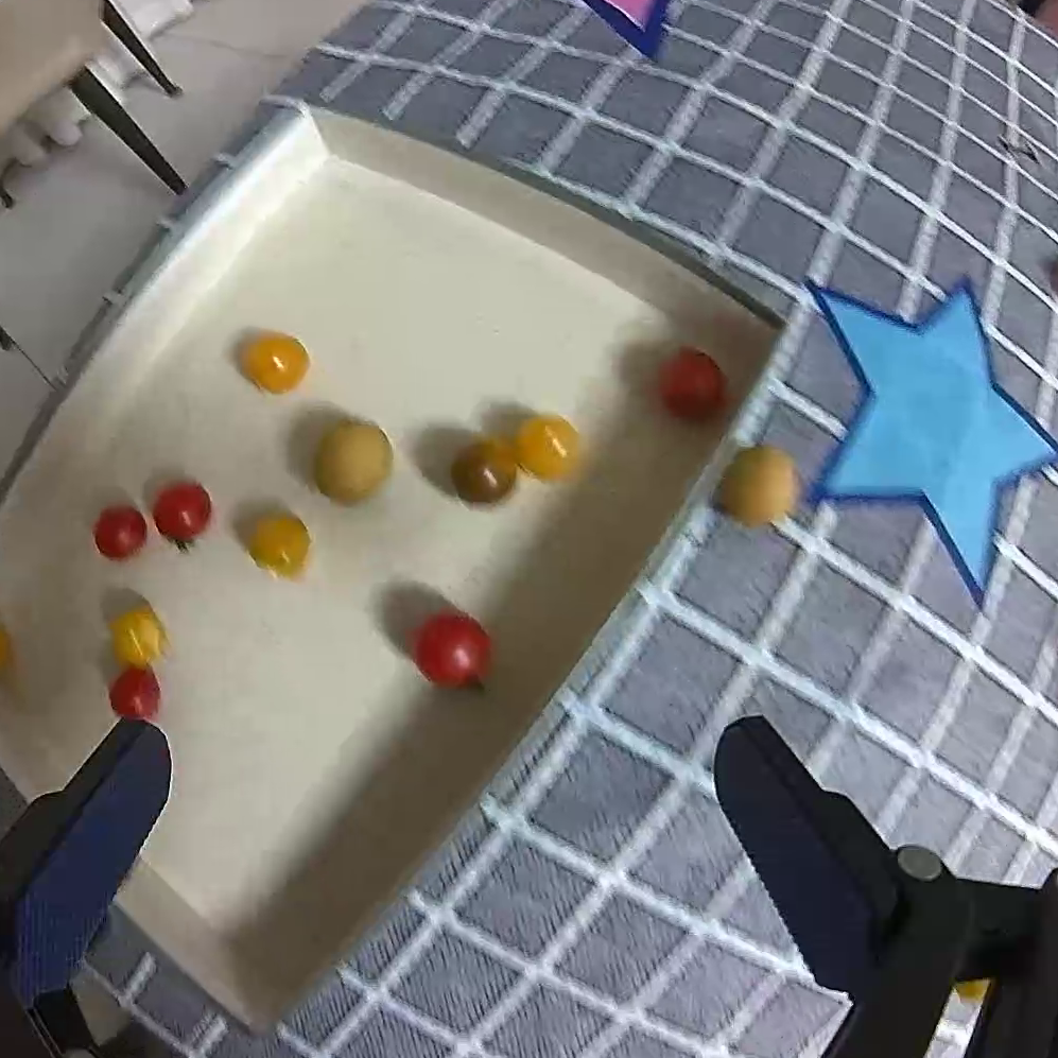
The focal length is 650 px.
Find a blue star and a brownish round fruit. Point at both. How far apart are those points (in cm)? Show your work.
Blue star: pixel (936, 434), depth ≈ 18.9 cm
Brownish round fruit: pixel (483, 472), depth ≈ 19.5 cm
Difference in the image plane ≈ 17.2 cm
Depth difference = 19.5 − 18.9 = 0.6 cm
Total distance = √(difference in the image plane² + depth difference²) = √(17.2² + 0.6²) = 17.2 cm
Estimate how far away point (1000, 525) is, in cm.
17.9
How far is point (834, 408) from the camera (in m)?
0.20
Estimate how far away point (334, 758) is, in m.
0.21
